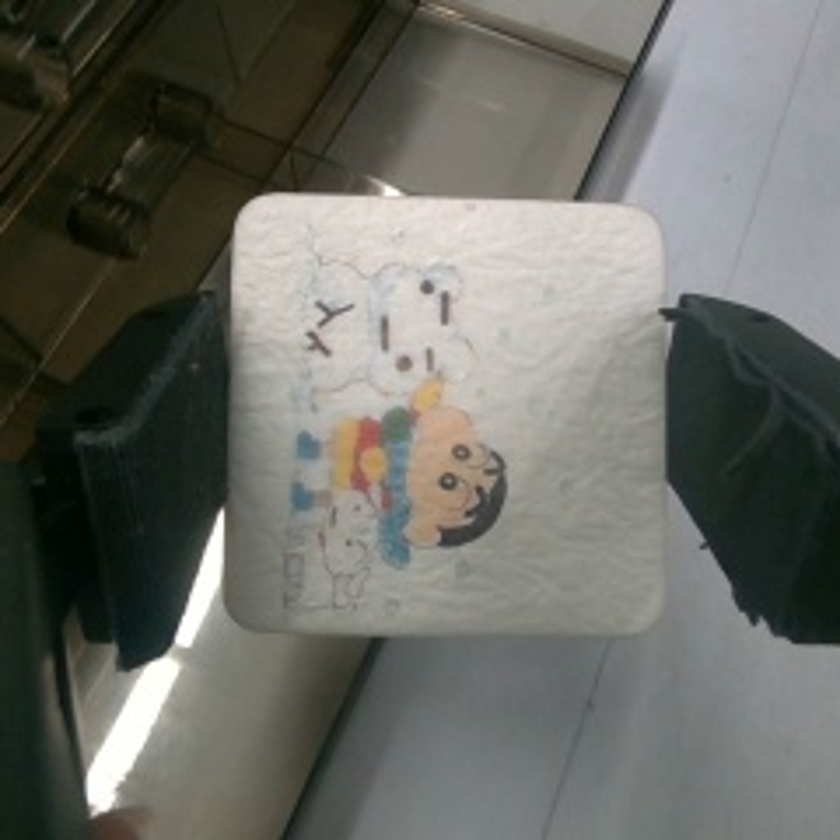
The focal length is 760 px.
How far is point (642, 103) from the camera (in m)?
0.203
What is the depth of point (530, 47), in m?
0.209
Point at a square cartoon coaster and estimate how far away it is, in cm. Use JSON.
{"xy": [442, 509], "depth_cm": 10.4}
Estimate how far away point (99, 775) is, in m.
0.142
